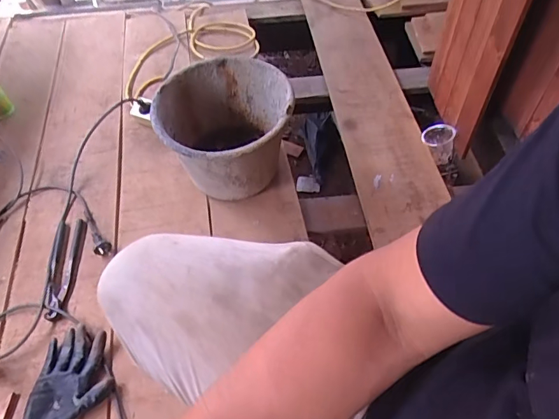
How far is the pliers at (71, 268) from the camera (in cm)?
85.2
